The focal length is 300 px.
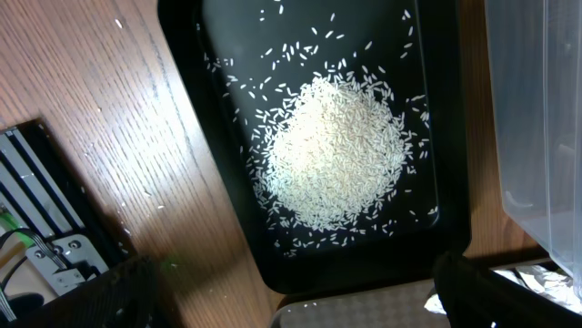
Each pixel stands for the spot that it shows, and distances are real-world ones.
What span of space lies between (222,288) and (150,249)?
0.090 meters

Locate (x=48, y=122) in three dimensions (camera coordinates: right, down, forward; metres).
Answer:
(-0.218, -0.037, 0.261)

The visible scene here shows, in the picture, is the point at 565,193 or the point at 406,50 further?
the point at 406,50

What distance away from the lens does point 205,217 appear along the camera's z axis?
296 millimetres

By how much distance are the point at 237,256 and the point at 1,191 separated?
22.7 centimetres

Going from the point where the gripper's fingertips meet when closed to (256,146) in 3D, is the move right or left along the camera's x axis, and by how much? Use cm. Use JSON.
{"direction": "left", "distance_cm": 3.1}

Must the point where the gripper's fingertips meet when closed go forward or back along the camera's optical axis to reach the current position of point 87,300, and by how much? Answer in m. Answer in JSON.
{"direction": "back", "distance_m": 0.030}

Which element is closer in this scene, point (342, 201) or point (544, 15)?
point (544, 15)

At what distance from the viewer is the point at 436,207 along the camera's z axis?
0.284 m

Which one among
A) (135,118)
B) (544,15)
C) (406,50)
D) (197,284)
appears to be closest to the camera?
(544,15)

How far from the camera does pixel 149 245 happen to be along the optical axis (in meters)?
0.312

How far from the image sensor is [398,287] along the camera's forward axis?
324 millimetres

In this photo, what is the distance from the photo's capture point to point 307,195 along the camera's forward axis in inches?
11.08

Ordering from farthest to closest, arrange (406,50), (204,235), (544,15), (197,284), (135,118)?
1. (197,284)
2. (204,235)
3. (135,118)
4. (406,50)
5. (544,15)

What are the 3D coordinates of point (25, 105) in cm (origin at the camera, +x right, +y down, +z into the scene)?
(-23.3, -5.2, 25.5)

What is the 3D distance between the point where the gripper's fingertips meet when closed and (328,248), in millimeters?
220

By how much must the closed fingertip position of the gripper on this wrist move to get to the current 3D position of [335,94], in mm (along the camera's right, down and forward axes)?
(36, -92, 148)

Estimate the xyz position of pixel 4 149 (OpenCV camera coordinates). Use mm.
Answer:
(-251, -13, 254)

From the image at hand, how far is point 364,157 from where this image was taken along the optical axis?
0.265m

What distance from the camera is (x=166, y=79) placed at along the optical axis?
0.801 feet

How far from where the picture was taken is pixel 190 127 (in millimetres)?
260

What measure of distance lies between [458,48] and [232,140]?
190mm

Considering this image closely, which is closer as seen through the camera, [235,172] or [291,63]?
[291,63]

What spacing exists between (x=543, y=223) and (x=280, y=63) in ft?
0.789

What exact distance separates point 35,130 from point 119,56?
107mm

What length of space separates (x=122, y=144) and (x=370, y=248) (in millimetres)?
258

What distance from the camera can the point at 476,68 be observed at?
235 mm
